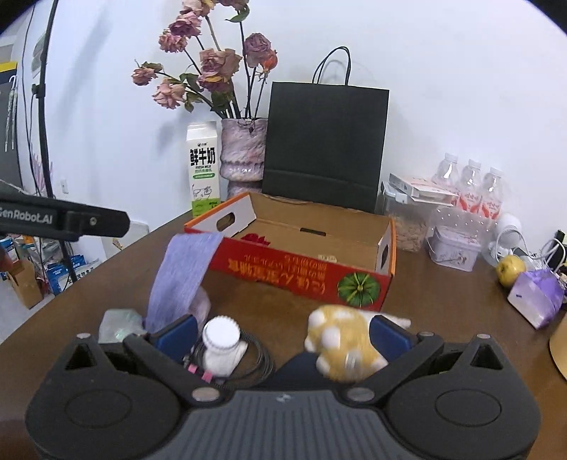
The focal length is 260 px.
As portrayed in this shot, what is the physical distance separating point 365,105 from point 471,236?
35.4 cm

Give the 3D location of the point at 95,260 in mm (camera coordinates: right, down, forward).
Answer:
(-1093, 30, 1235)

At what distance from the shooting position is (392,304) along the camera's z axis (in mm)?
372

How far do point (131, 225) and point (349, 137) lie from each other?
0.92 meters

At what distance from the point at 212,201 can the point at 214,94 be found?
259mm

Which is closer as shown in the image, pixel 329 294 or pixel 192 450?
pixel 192 450

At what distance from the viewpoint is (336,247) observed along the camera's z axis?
52.4 cm

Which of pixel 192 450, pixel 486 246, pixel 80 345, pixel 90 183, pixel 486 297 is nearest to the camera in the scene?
pixel 192 450

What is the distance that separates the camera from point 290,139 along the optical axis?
515mm

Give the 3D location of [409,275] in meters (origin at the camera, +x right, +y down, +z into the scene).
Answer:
(0.229, 0.037, 0.446)

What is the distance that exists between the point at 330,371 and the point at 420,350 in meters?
0.15

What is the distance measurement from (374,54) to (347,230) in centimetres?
42.1

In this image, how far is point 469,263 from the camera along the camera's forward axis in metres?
0.46

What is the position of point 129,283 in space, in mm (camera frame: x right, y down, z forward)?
(-256, 46, 380)

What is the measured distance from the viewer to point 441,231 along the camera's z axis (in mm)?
486

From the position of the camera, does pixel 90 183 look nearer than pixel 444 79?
No

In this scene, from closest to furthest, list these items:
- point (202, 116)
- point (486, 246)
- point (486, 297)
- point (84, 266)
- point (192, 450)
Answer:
point (192, 450) < point (486, 297) < point (486, 246) < point (202, 116) < point (84, 266)

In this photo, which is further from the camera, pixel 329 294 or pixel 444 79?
pixel 444 79

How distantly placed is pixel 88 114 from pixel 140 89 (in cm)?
40.0

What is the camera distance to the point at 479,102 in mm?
399

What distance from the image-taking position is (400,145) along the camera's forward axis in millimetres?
529

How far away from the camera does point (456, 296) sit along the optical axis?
39.0 centimetres

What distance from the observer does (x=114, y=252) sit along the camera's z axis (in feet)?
3.63
